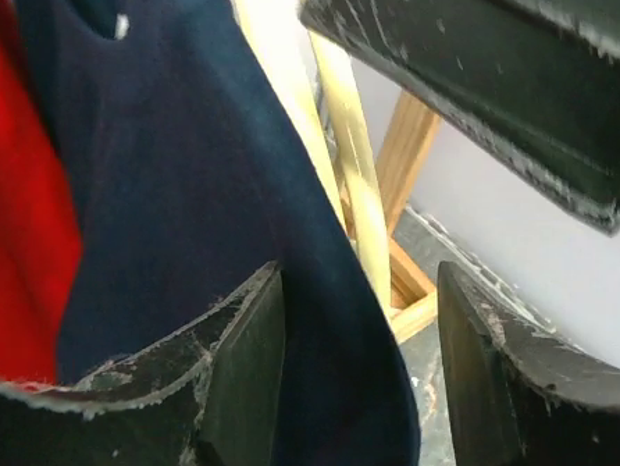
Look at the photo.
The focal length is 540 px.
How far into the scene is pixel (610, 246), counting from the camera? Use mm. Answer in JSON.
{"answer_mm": 601}
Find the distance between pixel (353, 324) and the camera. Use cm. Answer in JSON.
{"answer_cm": 13.5}
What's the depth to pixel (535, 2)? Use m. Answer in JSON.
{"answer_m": 0.083}
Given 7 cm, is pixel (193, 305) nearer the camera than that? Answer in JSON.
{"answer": false}
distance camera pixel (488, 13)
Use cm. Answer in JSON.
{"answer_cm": 8.9}
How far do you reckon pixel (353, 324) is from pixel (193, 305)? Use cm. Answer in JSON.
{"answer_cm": 6.7}
